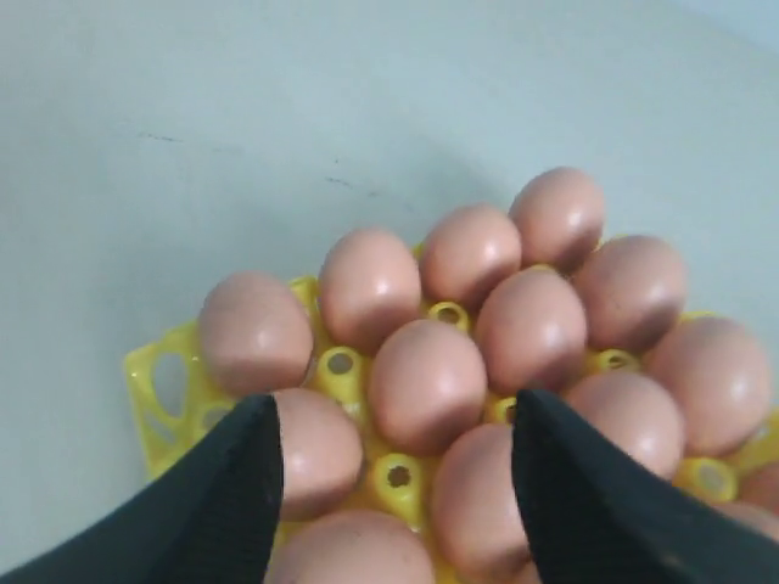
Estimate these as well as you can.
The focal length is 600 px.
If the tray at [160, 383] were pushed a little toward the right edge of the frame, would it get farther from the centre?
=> no
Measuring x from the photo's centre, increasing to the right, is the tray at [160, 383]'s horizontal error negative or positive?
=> negative
